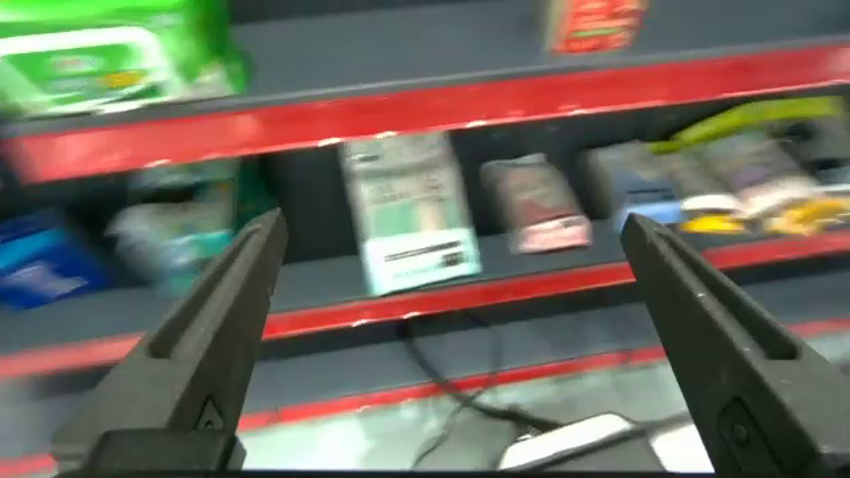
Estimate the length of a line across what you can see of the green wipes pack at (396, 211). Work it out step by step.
Physical size ≈ 18.3 cm
Edges: (357, 220), (464, 196)
Apparent size = √((464 - 357)² + (220 - 196)²) = 110 px
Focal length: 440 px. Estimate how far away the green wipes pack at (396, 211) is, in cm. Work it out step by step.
Depth = focal length × physical size / apparent size = 440 × 18.3 / 110 = 73.2 cm
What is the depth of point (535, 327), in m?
1.104
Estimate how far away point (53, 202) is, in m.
0.741
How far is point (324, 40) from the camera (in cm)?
43.4
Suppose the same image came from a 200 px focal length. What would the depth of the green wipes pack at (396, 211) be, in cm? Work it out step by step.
Depth = focal length × physical size / apparent size = 200 × 18.3 / 110 = 33.3 cm
